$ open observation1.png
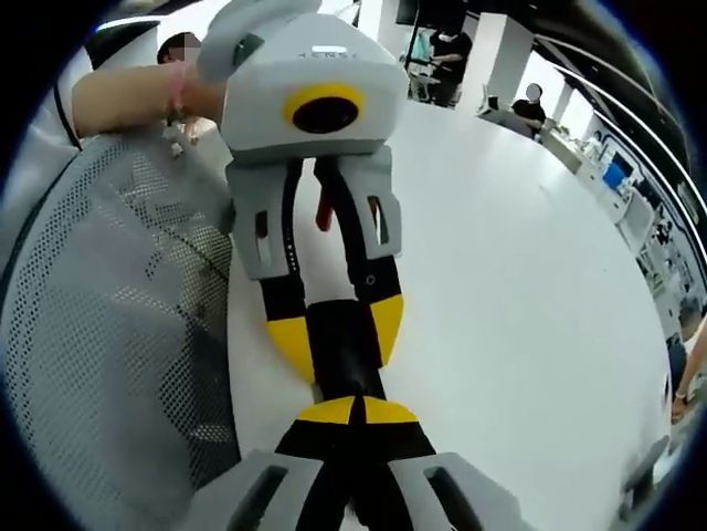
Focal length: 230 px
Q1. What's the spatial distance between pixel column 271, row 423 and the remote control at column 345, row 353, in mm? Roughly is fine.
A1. 67

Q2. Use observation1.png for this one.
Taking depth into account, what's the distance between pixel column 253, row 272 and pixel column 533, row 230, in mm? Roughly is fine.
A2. 347

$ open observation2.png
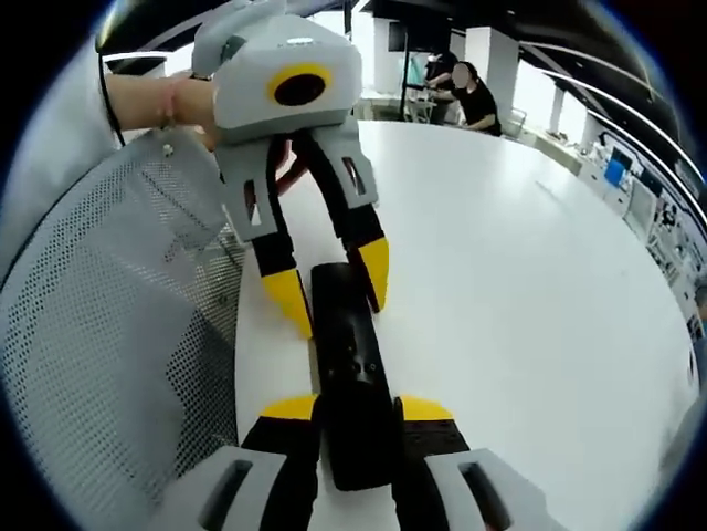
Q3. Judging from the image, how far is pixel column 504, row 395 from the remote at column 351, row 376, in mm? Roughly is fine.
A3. 101

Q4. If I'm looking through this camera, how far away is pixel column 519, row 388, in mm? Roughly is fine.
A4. 115

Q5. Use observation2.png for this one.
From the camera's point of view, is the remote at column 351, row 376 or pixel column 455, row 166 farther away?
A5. pixel column 455, row 166

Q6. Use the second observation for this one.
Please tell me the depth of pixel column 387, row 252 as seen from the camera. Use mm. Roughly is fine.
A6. 144

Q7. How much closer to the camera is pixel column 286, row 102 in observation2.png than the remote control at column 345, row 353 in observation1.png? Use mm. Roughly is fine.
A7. 56

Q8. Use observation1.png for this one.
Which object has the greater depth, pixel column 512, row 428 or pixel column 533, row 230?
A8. pixel column 533, row 230

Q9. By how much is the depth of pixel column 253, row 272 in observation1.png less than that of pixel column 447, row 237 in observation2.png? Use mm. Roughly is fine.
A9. 101

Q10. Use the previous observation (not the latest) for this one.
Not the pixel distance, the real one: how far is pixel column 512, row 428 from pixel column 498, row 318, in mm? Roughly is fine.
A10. 98

